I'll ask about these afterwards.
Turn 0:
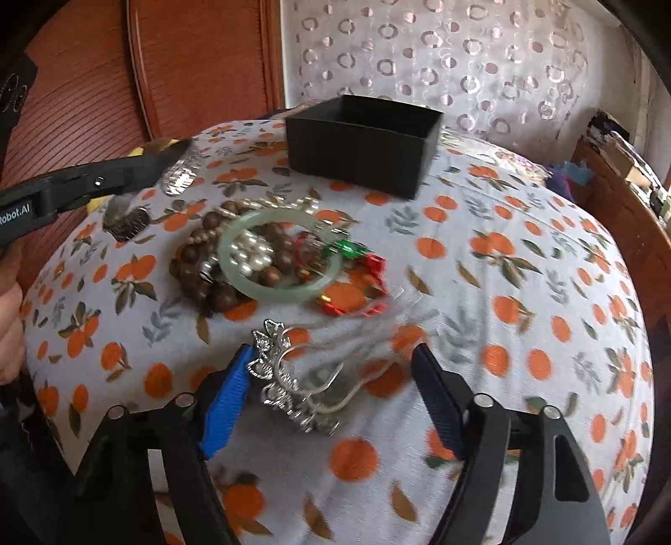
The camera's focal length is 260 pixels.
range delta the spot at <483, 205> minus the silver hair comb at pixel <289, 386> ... 10 centimeters.
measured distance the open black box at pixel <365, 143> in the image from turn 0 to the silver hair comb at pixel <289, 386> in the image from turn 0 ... 18 centimeters.
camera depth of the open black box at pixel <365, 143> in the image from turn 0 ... 18 centimeters.
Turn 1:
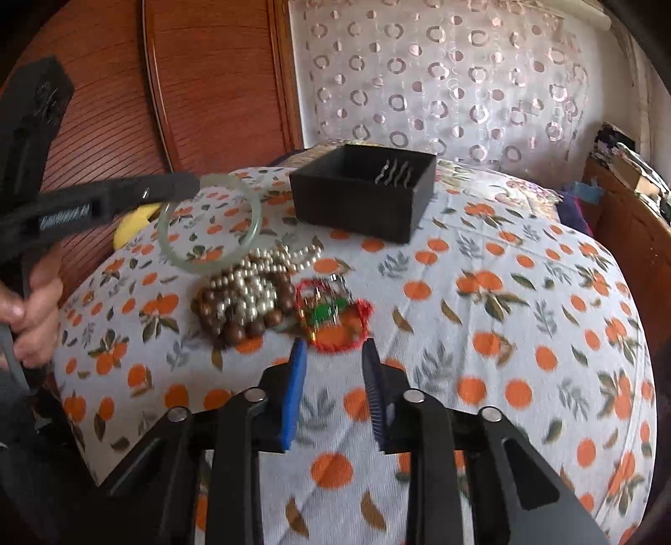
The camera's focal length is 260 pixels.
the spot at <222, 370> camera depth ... 15 centimeters.
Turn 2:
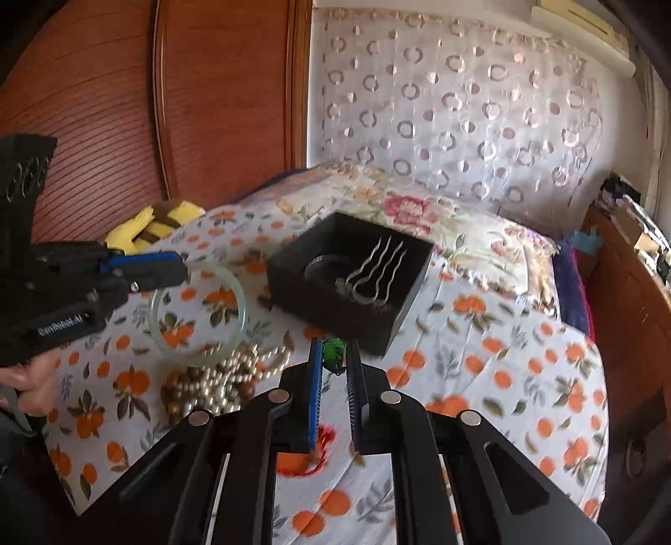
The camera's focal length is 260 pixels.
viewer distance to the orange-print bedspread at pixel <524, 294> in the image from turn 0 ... 14 centimeters.
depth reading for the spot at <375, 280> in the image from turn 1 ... 20 centimeters.
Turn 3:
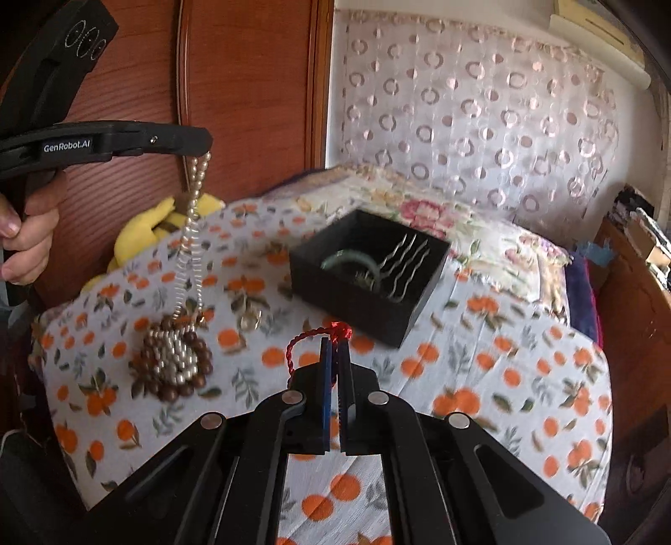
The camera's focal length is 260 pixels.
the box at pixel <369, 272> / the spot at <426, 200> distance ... 107 centimeters.
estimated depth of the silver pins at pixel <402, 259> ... 29 centimeters.
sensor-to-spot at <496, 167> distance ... 152 centimeters.
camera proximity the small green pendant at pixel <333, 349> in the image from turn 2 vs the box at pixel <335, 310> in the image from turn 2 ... The small green pendant.
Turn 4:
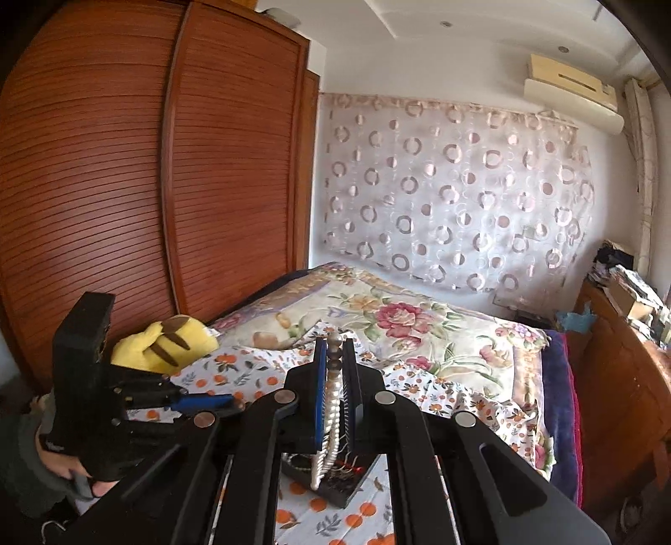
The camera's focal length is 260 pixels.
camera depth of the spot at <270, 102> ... 96 centimeters.
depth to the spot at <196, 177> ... 80 centimeters.
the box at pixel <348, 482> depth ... 25 centimeters.
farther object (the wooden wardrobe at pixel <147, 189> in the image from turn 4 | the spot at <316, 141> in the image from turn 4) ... The spot at <316, 141> in the image from turn 4.
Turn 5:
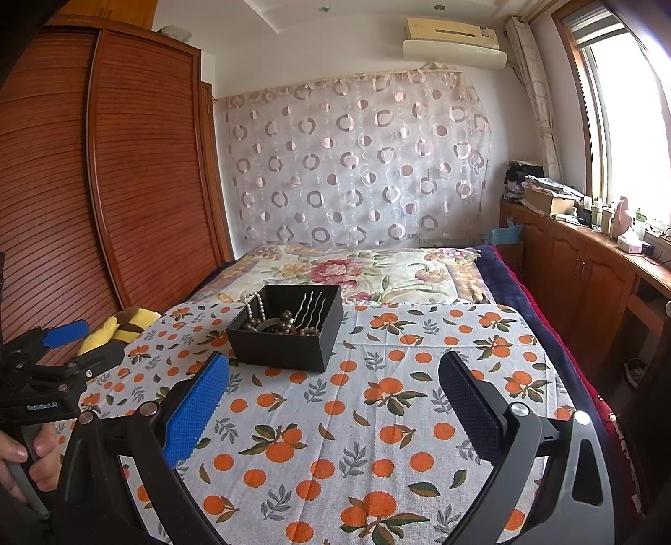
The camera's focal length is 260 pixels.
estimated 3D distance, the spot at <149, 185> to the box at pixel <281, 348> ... 105 centimeters.
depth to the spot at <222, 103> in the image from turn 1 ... 81 centimeters.
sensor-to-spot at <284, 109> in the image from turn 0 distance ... 115 centimeters.
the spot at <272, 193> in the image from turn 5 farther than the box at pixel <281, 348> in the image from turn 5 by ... 187 centimeters.
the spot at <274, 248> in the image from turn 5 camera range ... 155 centimeters.
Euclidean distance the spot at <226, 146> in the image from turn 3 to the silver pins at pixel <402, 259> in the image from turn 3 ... 91 centimeters.
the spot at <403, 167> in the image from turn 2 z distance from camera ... 191 centimeters.
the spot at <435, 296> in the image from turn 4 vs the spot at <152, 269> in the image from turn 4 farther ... The spot at <435, 296> in the image from turn 4.
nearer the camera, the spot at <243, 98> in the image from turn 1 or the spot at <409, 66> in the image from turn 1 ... The spot at <243, 98> in the image from turn 1.
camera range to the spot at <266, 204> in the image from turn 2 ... 89 centimeters.
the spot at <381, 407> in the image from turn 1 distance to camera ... 7 centimeters.
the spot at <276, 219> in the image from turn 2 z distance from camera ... 40 centimeters.
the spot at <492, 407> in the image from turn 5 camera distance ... 6 centimeters.
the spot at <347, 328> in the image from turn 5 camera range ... 38 centimeters.
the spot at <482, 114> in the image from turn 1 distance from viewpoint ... 138 centimeters.
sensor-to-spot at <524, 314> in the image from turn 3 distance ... 26 centimeters.
